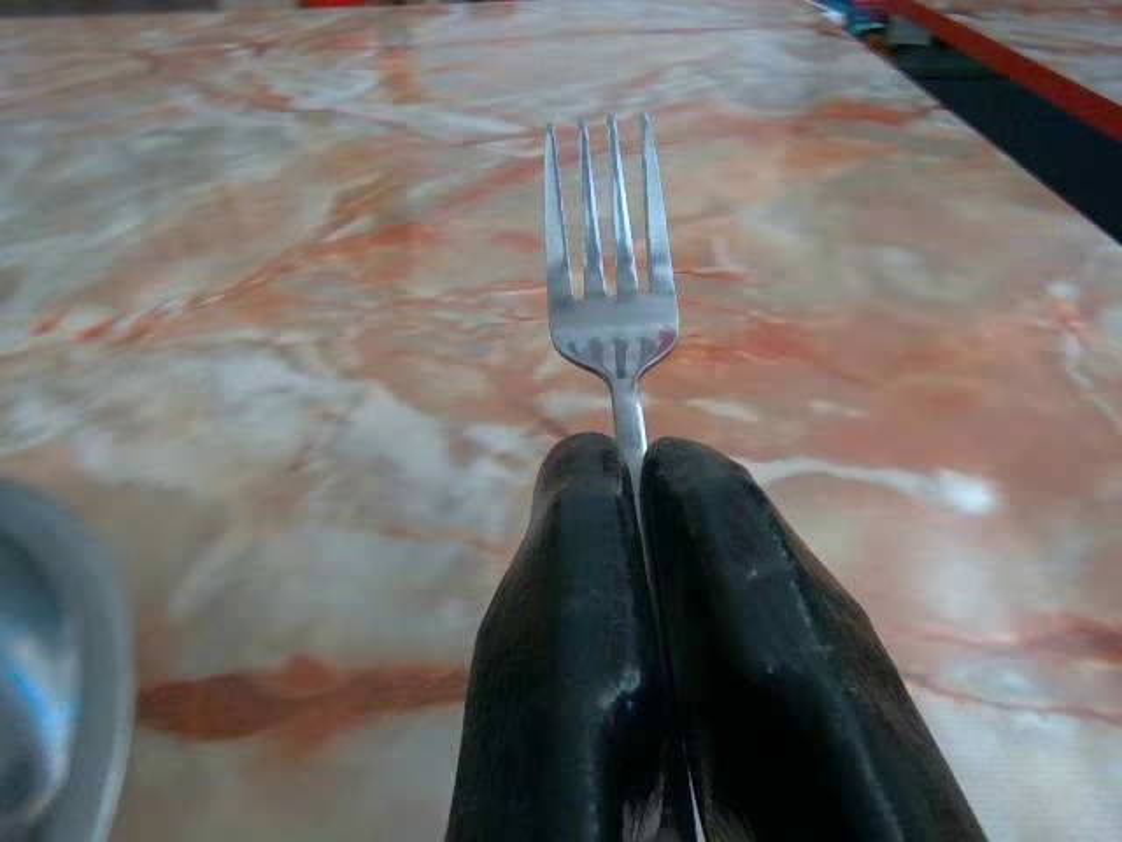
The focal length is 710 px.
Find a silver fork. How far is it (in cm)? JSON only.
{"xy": [617, 334], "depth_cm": 12.8}
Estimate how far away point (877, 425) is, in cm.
21.9
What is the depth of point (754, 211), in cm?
33.3
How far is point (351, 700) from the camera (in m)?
0.155
